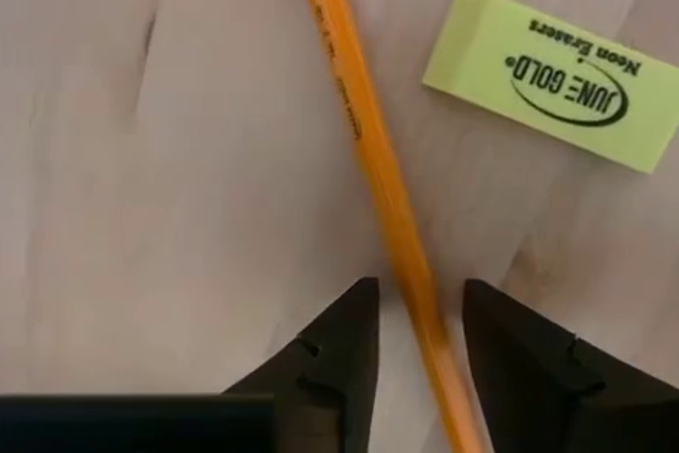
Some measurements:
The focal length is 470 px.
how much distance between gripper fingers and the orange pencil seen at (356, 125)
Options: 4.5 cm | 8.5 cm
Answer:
4.5 cm
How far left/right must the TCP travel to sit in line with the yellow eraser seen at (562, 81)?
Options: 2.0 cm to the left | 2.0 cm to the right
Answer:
2.0 cm to the right
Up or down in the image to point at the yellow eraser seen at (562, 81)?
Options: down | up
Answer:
up
